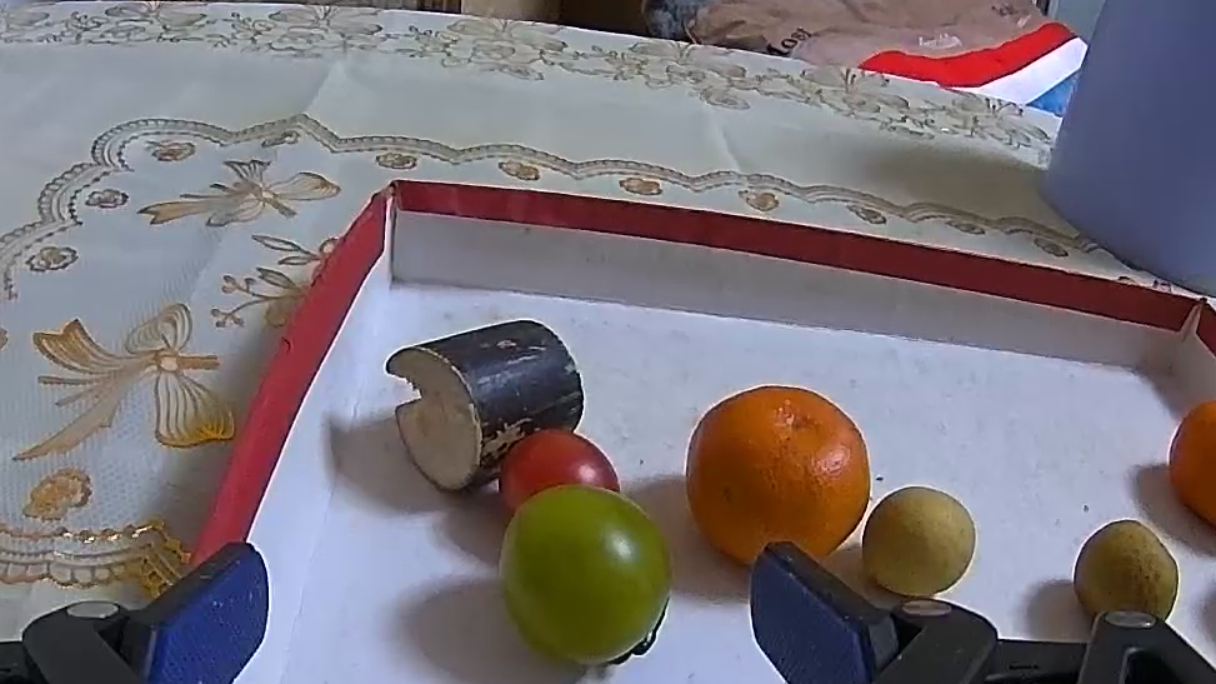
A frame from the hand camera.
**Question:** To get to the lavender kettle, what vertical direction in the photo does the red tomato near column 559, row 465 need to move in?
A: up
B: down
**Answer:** A

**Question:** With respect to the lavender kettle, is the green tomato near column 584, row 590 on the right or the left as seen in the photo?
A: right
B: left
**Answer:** B

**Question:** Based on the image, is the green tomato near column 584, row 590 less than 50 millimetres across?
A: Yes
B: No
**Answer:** A

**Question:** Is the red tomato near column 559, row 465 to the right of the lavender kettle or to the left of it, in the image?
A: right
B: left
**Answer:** B

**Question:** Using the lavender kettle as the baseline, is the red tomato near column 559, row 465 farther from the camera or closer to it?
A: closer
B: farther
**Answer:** A

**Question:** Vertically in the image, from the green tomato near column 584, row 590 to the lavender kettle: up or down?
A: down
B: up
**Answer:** B

